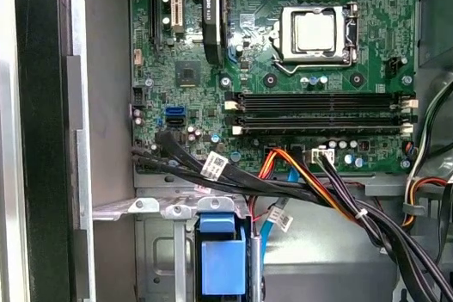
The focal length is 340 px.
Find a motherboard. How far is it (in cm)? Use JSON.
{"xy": [250, 70], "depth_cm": 29.5}
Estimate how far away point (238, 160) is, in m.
0.296
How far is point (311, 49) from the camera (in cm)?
28.8
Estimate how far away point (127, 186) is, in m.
0.286
